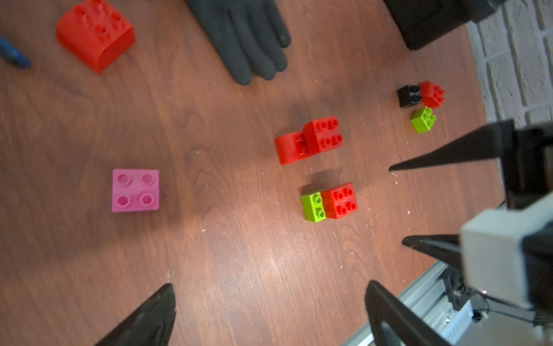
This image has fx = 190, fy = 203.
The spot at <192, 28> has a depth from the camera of 21 centimetres.
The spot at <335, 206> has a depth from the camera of 22 centimetres.
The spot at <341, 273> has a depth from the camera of 27 centimetres.
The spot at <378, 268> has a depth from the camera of 30 centimetres.
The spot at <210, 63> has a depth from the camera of 21 centimetres.
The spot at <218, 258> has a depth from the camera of 20 centimetres.
